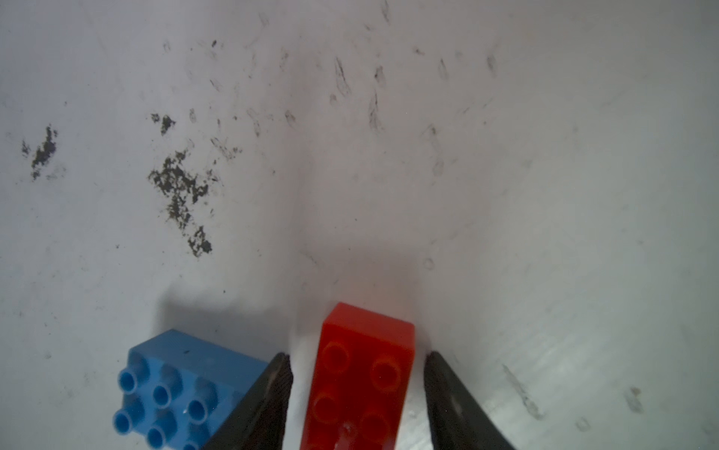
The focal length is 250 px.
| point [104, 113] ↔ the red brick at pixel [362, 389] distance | 17.1 cm. |
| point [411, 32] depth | 9.6 cm. |
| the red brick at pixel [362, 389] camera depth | 8.2 cm. |
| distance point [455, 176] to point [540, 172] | 2.8 cm. |
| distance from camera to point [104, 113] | 12.8 cm. |
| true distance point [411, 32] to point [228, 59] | 8.0 cm. |
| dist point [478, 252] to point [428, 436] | 7.0 cm. |
